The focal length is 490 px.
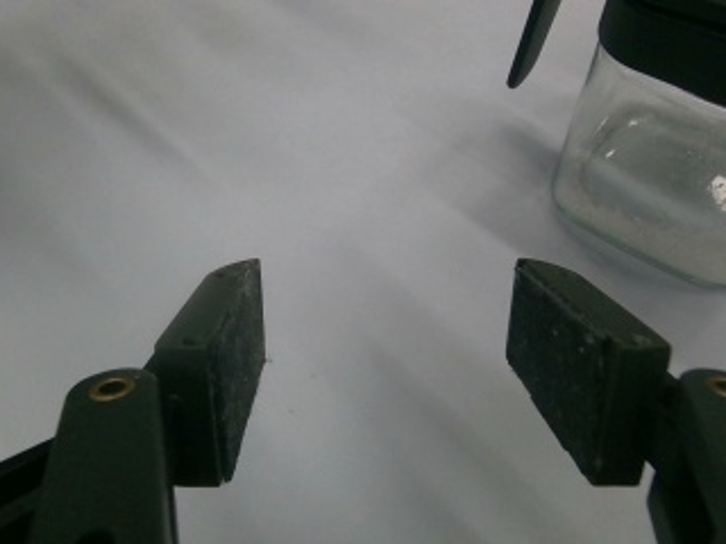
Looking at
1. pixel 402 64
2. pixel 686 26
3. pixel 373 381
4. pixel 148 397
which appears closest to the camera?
pixel 148 397

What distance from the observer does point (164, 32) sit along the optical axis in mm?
276

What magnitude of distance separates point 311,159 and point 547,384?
14.9 cm

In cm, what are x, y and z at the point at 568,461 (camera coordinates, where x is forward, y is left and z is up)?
(13.9, -5.7, -5.3)

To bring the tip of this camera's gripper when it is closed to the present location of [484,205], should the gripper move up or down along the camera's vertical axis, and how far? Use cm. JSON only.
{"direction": "up", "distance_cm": 3.4}

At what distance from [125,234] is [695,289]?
0.692ft

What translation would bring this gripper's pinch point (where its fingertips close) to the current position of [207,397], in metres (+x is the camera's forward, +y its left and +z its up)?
(-0.043, 0.028, -0.009)

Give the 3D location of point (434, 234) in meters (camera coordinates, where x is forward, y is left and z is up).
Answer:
(0.183, -0.026, 0.014)

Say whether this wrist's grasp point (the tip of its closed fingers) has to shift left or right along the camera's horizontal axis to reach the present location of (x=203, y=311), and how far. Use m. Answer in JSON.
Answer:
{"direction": "left", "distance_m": 0.031}

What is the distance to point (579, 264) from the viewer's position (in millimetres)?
170

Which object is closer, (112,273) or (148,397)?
(148,397)

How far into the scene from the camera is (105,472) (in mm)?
52

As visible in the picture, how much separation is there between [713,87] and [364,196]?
0.379 feet

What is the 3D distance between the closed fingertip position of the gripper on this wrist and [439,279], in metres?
0.065

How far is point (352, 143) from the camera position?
0.696 ft

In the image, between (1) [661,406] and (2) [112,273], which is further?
(2) [112,273]

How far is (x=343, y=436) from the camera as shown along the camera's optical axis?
0.149 meters

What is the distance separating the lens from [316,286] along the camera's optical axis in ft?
0.582

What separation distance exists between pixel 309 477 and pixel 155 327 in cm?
7.9

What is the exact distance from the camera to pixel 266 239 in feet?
0.627

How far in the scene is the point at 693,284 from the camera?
0.162 m

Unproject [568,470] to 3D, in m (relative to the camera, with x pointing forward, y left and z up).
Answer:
(0.138, -0.057, -0.055)

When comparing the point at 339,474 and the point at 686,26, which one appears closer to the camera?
the point at 686,26

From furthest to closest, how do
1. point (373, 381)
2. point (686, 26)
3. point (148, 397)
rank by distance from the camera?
point (373, 381) → point (686, 26) → point (148, 397)

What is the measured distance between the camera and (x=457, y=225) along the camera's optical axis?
0.184 metres

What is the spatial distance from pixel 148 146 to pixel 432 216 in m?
0.138
